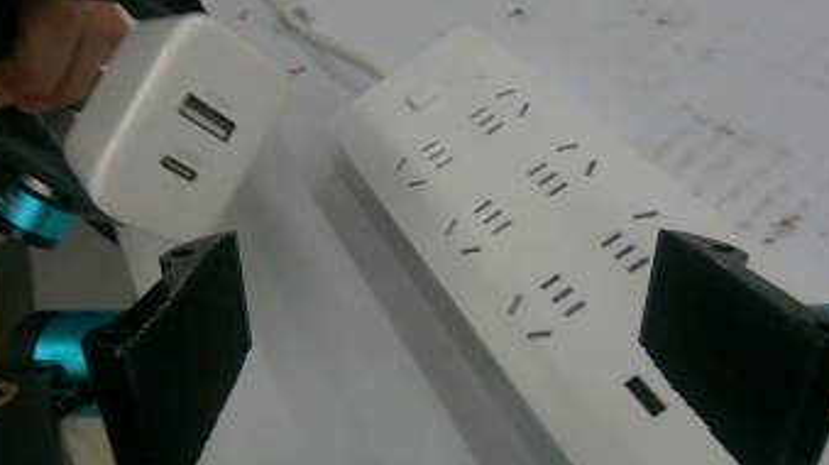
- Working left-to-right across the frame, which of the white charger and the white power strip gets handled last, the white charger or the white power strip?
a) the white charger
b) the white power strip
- b)
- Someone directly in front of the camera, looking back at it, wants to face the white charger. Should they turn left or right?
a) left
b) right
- b)
